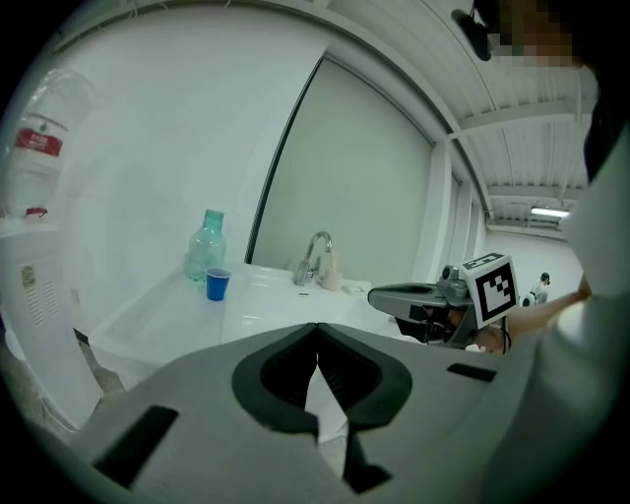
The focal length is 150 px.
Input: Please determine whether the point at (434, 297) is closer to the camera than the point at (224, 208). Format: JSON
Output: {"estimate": true}
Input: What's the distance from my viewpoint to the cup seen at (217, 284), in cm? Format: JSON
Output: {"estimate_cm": 35.1}
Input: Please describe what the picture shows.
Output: The picture shows a wide-angle view of a white sink with a curved metal faucet, a translucent green bottle and a blue cup beside it, with gripper jaws in the foreground and a second gripper bearing a black-and-white marker to the right.
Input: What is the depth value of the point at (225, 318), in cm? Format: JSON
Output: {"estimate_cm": 30.1}
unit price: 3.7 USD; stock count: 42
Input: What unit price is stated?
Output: 3.7 USD
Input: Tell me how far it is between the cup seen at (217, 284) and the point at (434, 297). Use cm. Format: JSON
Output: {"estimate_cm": 45.6}
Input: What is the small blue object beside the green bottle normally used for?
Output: Holding drinks
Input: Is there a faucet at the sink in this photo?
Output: Yes, there is a faucet at the sink.
